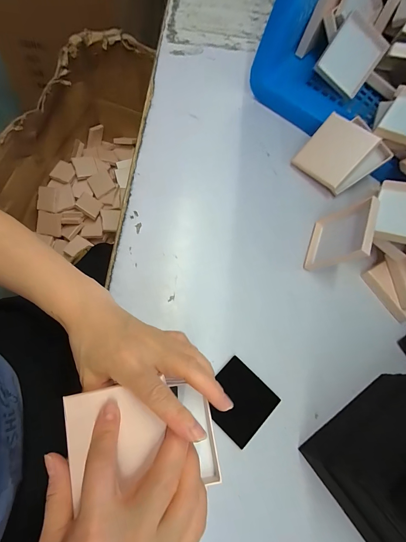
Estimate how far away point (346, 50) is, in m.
0.370
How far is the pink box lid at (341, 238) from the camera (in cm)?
32.8
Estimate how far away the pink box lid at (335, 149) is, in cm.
36.2
